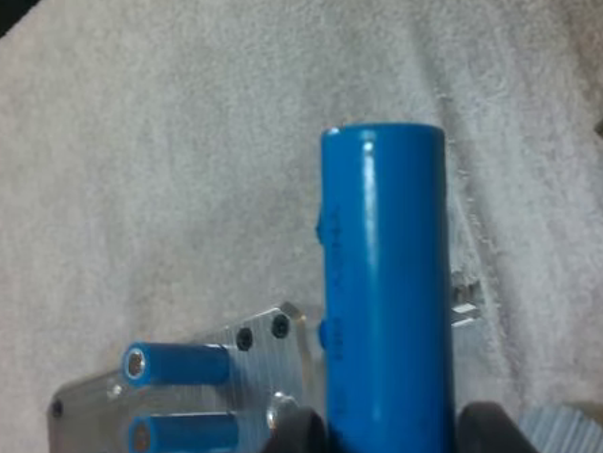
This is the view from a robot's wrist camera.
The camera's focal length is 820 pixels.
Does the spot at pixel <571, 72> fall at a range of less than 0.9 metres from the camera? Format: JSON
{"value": true}
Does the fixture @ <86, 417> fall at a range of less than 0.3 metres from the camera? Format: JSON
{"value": false}
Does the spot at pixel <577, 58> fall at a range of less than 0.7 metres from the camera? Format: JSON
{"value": true}
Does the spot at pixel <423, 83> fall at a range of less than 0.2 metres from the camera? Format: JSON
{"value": false}
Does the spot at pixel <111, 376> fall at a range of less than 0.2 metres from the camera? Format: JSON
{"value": false}
